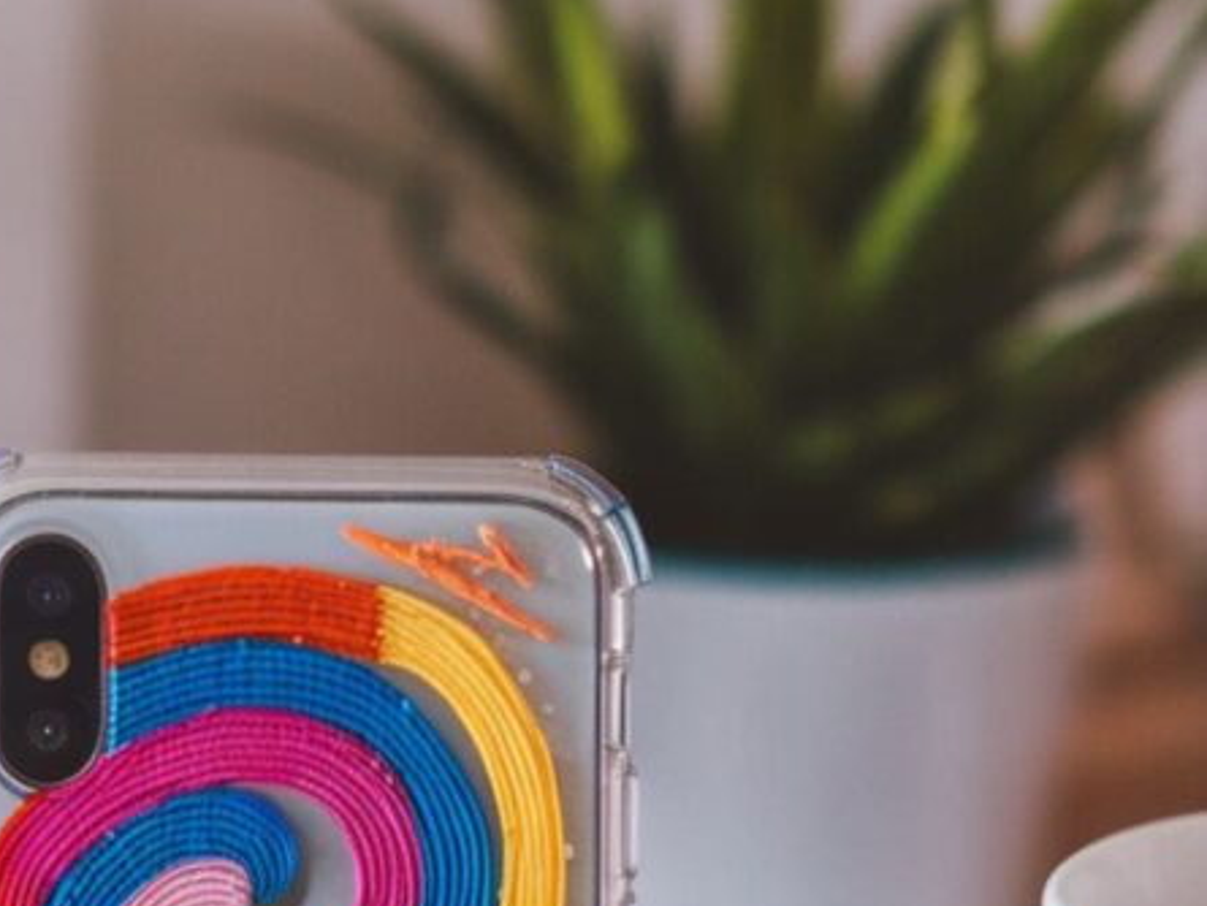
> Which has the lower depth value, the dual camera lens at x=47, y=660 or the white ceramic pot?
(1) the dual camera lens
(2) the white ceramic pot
(1) the dual camera lens
